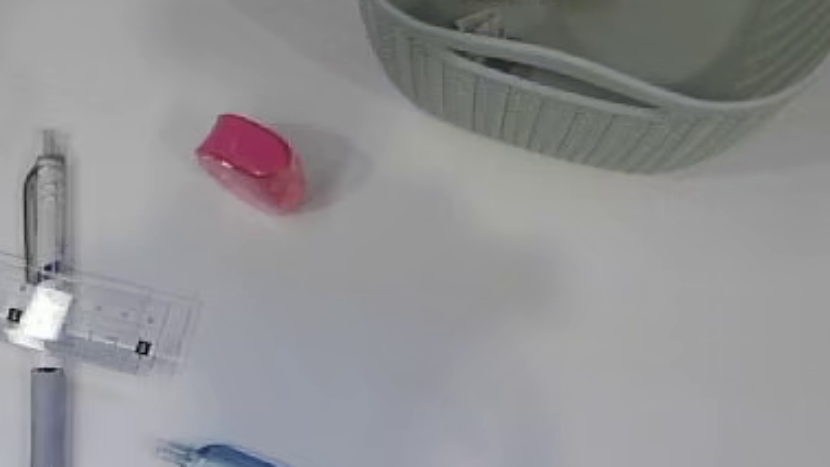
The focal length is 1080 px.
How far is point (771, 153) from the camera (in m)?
0.393
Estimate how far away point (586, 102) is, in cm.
32.4
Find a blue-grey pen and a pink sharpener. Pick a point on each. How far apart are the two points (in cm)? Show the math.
Blue-grey pen: pixel (216, 465), depth ≈ 37.9 cm
Pink sharpener: pixel (245, 155), depth ≈ 37.6 cm
Gap in the image plane ≈ 10.9 cm
Depth gap = 37.9 - 37.6 = 0.3 cm
Total distance = sqrt(gap in the image plane^2 + depth gap^2) = sqrt(10.9^2 + 0.3^2) = 10.9 cm
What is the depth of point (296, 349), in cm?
39.4
